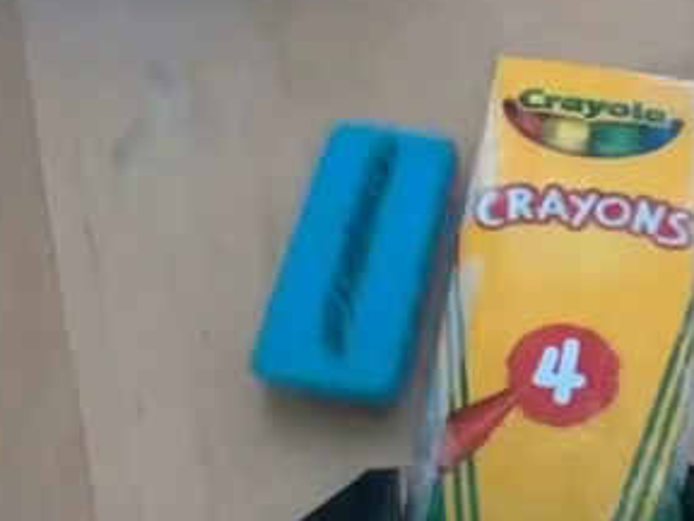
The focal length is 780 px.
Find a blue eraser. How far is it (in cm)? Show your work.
Pixel: (353, 285)
Edges: (287, 244), (428, 276)
Size in the image = √((428 - 287)² + (276 - 244)²) = 145 px
Real size ≈ 2.2 cm
Depth = focal length · real size / size in the image = 780 · 2.2 / 145 = 11.8 cm
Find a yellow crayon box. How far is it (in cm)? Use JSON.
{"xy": [545, 483], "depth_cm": 9.6}
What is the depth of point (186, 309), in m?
0.123
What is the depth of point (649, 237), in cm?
11.2
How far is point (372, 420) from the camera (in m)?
0.116
